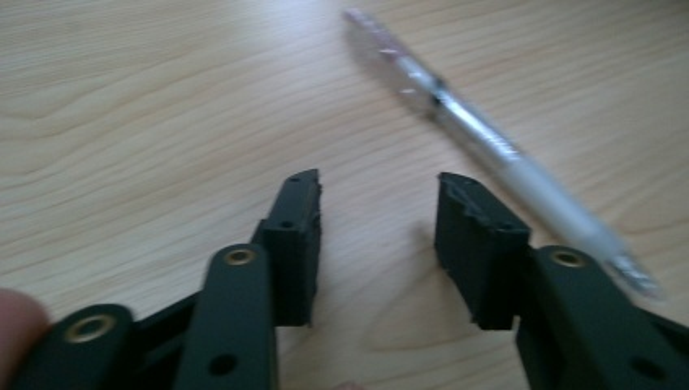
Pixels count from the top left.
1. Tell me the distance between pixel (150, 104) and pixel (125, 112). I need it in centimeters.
0.9 cm.
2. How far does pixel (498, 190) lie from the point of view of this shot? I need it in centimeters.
12.0 cm.
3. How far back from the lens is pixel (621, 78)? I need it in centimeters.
14.6 cm.
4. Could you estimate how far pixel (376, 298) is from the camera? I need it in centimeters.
10.3 cm.
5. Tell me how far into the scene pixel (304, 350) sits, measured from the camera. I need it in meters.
0.096 m.
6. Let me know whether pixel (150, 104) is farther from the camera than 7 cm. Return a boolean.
True
